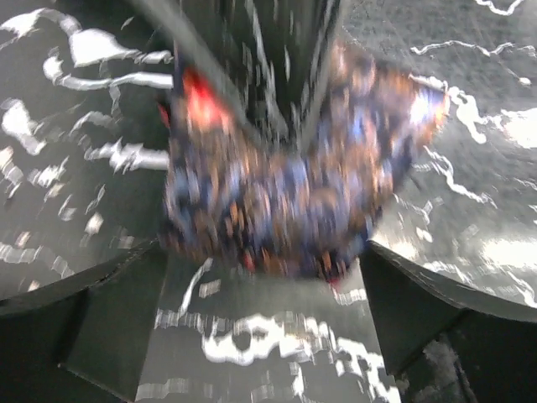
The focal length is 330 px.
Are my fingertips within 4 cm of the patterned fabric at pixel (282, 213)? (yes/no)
No
